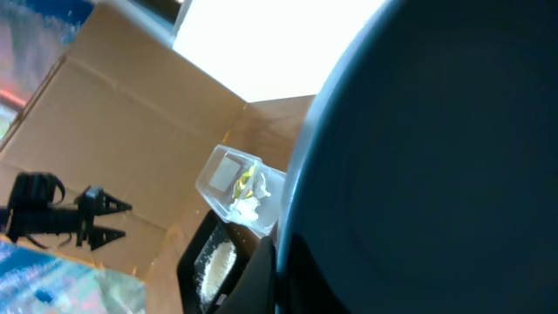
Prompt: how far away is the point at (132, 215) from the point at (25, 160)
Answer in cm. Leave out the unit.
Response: 37.1

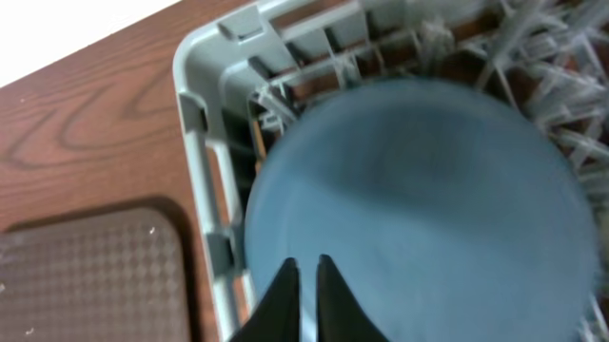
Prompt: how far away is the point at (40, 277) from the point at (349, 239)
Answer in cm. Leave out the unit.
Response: 39.3

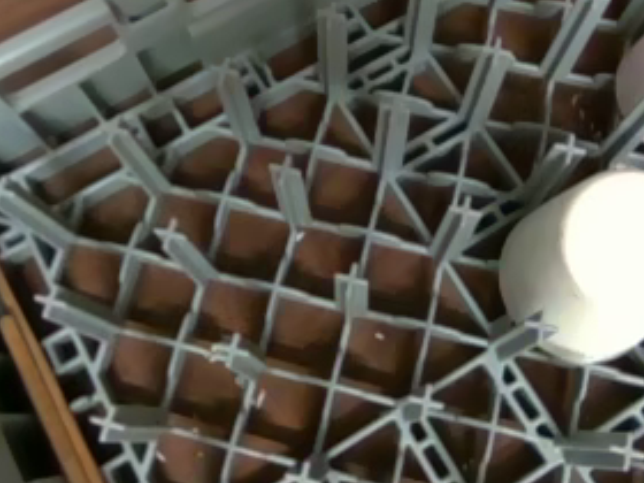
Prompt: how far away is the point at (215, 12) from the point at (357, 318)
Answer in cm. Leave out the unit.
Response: 16.8

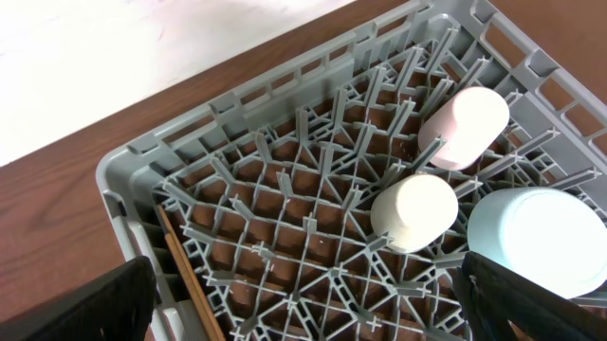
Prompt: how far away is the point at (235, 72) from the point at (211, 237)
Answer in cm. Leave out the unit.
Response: 25.7

